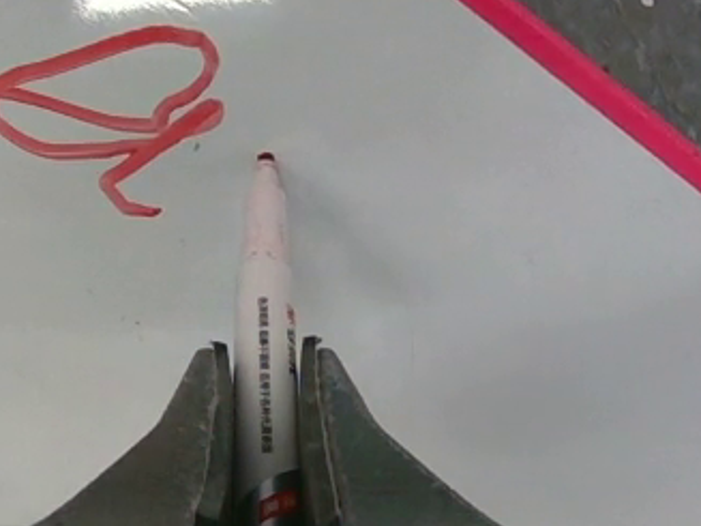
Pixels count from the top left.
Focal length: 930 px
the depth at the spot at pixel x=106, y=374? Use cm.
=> 21.0cm
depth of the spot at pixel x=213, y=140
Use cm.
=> 18.2cm
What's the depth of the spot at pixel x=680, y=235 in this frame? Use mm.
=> 188mm
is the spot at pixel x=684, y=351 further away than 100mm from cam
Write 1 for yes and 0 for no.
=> 1
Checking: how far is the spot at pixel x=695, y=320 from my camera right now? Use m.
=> 0.197m
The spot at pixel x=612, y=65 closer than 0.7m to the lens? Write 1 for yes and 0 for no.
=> 1
